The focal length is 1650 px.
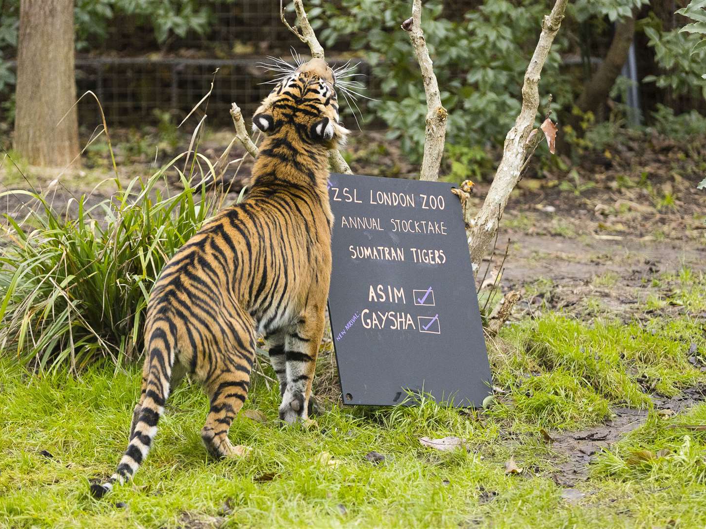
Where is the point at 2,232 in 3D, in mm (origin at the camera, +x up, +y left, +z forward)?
(226, 2504, 11819)

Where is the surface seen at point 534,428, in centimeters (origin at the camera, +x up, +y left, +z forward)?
(-86, -94, 860)

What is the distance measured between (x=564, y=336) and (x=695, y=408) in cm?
190

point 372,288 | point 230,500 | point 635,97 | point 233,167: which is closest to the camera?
point 230,500

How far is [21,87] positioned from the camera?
1761cm

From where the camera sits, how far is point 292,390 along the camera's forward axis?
8.30 meters

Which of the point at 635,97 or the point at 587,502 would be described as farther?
the point at 635,97

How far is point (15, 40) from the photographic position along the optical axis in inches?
778

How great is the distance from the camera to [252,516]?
257 inches

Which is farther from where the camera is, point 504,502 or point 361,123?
point 361,123

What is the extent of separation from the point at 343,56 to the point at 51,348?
44.7ft

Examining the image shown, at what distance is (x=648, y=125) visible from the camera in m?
23.9

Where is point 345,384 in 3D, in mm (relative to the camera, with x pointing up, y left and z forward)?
(-617, 39, 8484)

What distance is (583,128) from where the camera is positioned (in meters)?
20.9

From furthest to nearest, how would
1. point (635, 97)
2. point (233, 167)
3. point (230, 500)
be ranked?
point (635, 97)
point (233, 167)
point (230, 500)

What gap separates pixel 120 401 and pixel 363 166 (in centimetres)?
1158

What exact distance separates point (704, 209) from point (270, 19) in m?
8.17

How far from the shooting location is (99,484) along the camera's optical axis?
6859 mm

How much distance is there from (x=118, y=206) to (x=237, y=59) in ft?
42.2

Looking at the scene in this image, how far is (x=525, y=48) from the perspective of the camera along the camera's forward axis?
20048mm

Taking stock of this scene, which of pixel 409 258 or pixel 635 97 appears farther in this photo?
pixel 635 97

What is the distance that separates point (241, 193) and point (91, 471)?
256 centimetres

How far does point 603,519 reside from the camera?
6.54 m
